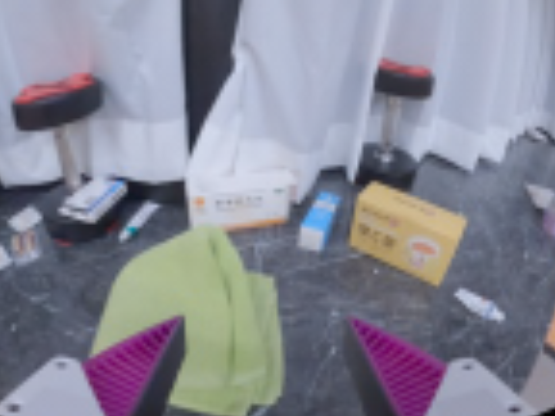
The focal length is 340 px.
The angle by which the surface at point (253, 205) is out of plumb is 4 degrees.
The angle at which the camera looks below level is 34 degrees.
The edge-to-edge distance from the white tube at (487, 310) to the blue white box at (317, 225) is 226 millimetres.
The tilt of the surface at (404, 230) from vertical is 3 degrees.
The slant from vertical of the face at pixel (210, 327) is 89 degrees.
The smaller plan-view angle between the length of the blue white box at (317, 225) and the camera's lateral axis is 65 degrees.
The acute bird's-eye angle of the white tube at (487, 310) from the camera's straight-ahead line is 40 degrees.
